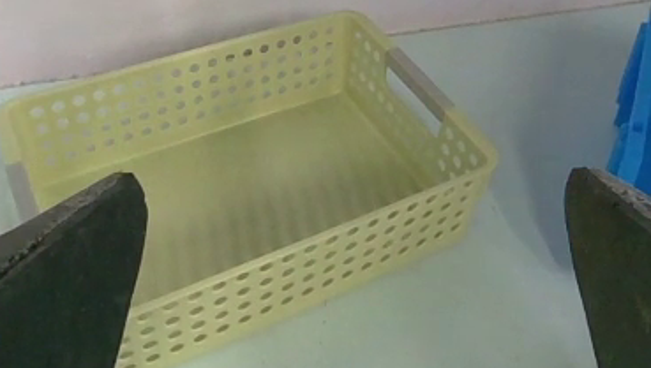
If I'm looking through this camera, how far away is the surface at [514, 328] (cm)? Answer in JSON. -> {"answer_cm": 52.3}
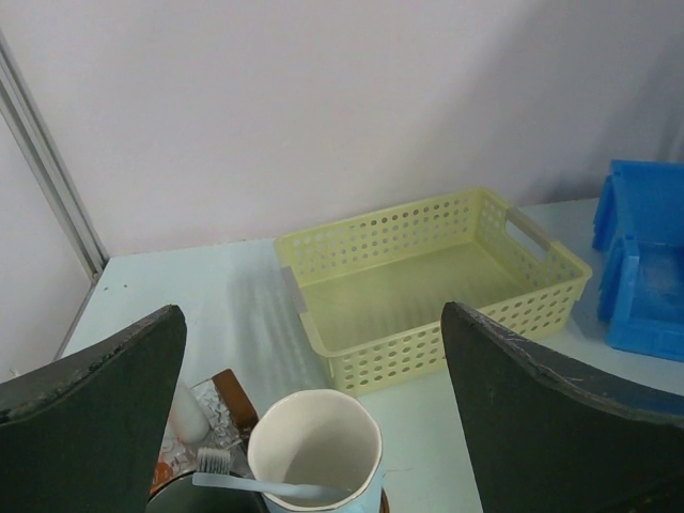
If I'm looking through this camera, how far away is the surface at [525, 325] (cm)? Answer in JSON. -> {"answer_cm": 48.7}
